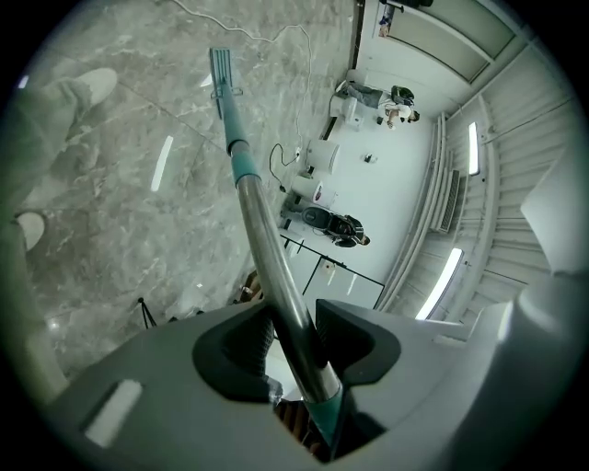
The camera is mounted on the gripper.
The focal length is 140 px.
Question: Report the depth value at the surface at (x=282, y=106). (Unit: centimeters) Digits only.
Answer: 89

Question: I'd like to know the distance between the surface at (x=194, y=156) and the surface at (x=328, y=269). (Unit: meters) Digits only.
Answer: 1.56

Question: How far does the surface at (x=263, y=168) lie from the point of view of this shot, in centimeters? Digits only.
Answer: 116

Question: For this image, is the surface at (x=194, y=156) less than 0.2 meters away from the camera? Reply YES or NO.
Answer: NO.

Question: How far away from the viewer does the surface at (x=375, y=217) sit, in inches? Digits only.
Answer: 103

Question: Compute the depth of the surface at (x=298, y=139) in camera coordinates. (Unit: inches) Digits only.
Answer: 60

